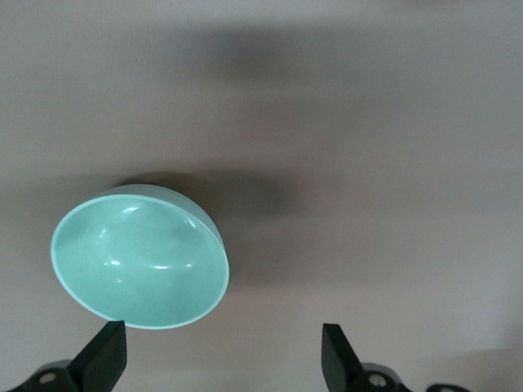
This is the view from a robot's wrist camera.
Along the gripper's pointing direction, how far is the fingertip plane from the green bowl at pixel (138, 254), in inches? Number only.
5.8
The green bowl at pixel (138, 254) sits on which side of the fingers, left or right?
left
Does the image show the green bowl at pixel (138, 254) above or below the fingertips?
above
